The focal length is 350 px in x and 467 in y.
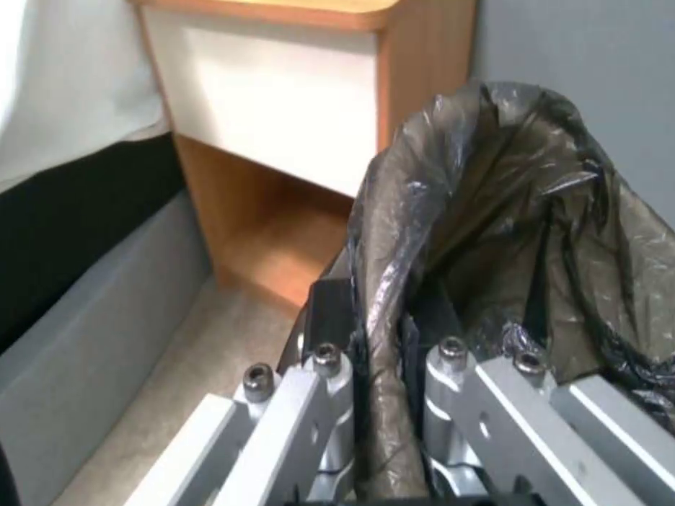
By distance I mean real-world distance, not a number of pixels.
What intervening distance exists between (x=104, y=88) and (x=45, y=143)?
3.62 inches

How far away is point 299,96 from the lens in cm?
39.4

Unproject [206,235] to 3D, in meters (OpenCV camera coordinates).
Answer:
(-0.246, -0.024, 0.665)

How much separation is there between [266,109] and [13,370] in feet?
1.331

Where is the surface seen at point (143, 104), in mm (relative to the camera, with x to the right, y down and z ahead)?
(-281, -162, 514)

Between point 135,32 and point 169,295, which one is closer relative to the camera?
point 135,32

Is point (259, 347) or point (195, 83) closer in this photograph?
point (195, 83)

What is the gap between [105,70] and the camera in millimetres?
465

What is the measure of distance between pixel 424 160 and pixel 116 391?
24.69 inches

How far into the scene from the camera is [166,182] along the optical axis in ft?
1.959

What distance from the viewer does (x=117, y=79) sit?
0.479 m

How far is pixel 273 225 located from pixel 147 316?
27.5 cm

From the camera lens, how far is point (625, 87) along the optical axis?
488 mm

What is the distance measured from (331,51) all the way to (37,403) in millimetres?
512

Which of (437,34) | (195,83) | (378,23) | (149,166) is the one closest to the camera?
(378,23)

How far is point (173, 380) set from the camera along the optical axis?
62.8cm

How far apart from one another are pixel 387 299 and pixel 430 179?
3.7 cm

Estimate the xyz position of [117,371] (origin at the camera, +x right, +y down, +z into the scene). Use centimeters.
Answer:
(-35.7, 14.5, 57.1)

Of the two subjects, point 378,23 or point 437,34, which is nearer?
point 378,23

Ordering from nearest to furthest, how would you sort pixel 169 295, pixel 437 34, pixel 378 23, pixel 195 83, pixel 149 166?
pixel 378 23 → pixel 437 34 → pixel 195 83 → pixel 149 166 → pixel 169 295

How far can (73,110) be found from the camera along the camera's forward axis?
43.6 cm

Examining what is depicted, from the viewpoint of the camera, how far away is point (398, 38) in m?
0.325

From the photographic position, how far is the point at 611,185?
0.149 metres
